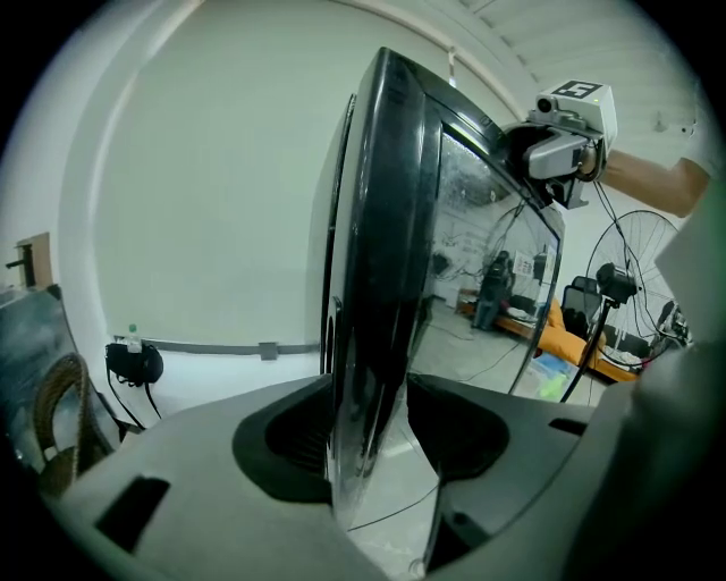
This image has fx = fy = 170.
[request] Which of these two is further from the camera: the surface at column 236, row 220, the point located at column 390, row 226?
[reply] The surface at column 236, row 220
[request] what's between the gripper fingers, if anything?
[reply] a glossy black-framed screen
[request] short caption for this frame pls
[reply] Gripper view of a black-framed flat screen
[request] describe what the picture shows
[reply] A fisheye wrist view of a glossy black-framed screen between two gripper jaws, with a person's arm and a second gripper device at its upper right, in a room with pale walls.
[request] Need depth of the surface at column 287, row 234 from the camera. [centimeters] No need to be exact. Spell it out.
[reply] Sixty-one centimetres
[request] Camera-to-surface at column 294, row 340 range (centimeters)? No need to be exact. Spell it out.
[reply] Seventy-seven centimetres
